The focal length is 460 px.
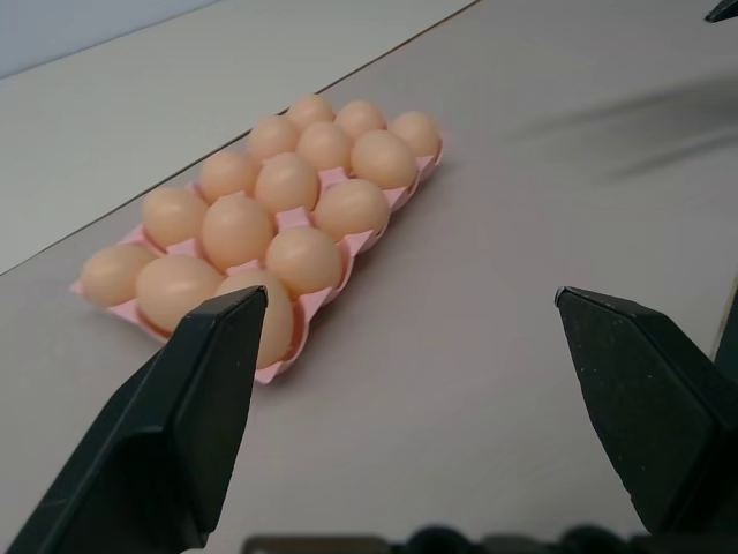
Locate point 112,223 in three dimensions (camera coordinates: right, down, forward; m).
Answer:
(-0.180, -0.039, 0.317)

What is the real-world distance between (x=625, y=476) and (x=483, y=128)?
1.091 ft

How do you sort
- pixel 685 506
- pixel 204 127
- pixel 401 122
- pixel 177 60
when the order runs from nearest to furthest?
pixel 685 506 < pixel 401 122 < pixel 204 127 < pixel 177 60

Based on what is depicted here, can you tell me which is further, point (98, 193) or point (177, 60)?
point (177, 60)

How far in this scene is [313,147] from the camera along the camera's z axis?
11.45 inches

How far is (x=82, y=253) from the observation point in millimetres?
296

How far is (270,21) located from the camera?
1.959 ft

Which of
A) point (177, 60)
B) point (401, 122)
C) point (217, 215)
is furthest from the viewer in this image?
point (177, 60)

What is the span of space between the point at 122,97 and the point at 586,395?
52.3cm

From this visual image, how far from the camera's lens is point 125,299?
0.741ft

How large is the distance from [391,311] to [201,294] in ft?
0.32

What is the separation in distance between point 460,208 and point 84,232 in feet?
0.85

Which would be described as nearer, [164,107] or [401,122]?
[401,122]

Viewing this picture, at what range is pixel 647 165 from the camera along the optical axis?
318mm

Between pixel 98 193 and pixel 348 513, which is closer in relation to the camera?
pixel 348 513

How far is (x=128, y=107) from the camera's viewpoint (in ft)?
1.46

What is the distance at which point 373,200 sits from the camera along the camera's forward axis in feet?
0.81

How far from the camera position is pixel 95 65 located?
53.5cm

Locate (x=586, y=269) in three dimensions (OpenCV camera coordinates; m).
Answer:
(0.122, -0.005, 0.253)

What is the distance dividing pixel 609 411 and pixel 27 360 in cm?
27.3

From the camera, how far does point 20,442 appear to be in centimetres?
20.5

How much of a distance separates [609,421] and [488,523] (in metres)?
0.11

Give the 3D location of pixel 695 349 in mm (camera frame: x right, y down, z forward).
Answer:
(51, 11, 70)
